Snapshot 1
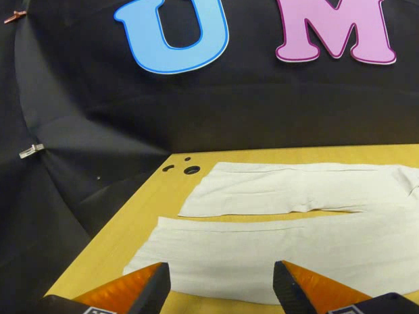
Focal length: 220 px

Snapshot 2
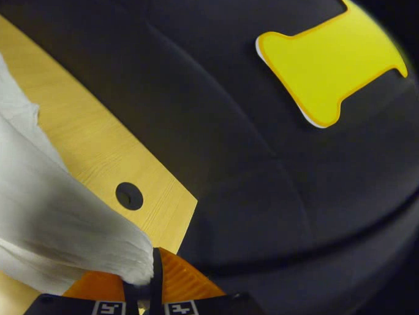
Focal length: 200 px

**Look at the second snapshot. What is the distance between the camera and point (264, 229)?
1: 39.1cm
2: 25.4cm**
1: 39.1cm

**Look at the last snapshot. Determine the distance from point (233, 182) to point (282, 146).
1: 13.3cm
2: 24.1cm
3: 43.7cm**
1: 13.3cm

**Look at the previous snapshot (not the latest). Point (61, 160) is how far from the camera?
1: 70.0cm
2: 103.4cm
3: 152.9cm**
1: 70.0cm

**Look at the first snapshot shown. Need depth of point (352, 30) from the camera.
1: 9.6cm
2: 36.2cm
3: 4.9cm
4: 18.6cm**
2: 36.2cm

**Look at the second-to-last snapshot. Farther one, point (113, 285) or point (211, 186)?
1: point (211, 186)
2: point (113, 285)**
1: point (211, 186)

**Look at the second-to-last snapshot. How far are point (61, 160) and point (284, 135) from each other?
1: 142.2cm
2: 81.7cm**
2: 81.7cm

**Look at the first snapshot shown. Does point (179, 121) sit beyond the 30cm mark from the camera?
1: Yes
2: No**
1: Yes

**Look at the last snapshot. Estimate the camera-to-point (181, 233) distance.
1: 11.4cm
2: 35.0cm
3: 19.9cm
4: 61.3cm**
2: 35.0cm

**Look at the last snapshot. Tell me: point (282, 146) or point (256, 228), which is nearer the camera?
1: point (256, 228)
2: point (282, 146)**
2: point (282, 146)

